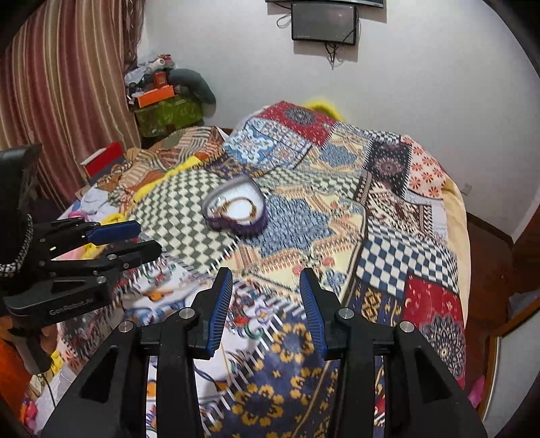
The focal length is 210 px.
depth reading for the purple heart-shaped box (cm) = 29.7
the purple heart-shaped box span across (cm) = 9.8
